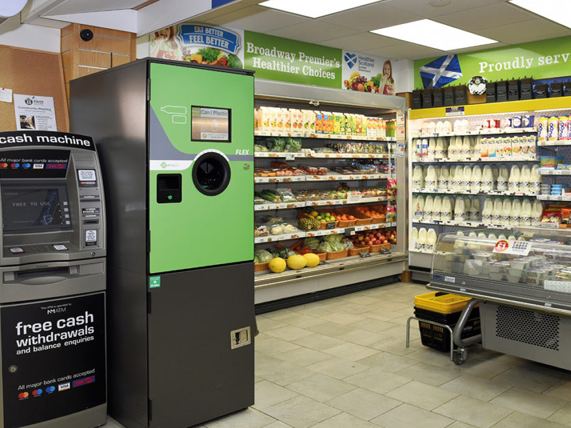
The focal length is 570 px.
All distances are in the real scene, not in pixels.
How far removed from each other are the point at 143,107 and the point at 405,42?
5017 millimetres

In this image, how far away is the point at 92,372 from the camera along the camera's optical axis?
3.63 metres

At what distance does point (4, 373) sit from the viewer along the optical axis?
10.8ft

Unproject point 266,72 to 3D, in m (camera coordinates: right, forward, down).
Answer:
(-0.23, 7.08, -1.77)

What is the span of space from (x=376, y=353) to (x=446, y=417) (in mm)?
1328

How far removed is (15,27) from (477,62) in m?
5.96

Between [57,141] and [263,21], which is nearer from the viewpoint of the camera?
[57,141]

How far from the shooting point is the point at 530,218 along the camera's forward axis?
7073 millimetres

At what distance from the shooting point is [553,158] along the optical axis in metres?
6.73

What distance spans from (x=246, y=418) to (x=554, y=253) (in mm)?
2592

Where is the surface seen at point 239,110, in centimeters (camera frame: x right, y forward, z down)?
(-31, 375, -68)

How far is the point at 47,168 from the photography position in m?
3.45

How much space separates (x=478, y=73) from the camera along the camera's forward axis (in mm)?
8034

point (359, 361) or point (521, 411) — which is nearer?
point (521, 411)

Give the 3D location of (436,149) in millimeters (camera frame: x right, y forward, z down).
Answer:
(2122, 7946, -913)

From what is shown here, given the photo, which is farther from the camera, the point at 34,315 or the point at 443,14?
the point at 443,14

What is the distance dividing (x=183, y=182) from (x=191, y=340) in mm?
999

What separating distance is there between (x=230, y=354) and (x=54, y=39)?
3.41m

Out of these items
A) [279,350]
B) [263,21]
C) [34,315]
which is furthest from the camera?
[263,21]

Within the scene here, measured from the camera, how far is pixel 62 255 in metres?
3.42

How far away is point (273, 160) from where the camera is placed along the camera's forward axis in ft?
23.8

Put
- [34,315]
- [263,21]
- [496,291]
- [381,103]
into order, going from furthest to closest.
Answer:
[381,103], [263,21], [496,291], [34,315]

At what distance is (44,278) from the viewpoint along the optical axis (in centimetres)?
341
